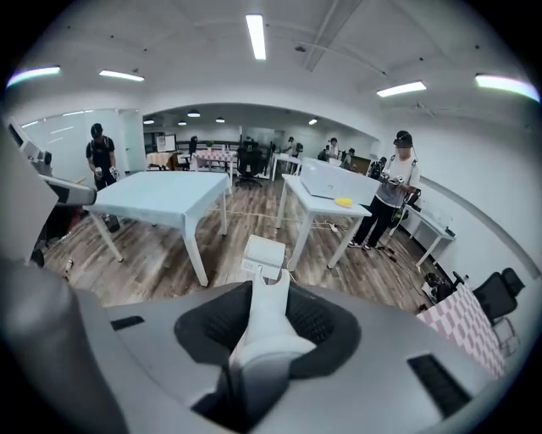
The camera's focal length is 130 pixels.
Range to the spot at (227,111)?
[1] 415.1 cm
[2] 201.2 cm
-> 1
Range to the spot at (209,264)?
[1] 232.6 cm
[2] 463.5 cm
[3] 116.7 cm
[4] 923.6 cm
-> 3
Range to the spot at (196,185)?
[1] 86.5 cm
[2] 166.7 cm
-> 1
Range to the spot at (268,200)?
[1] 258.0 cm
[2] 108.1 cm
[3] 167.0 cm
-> 1
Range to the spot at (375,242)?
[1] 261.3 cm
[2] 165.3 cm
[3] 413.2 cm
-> 2
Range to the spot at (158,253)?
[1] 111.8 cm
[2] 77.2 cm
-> 1
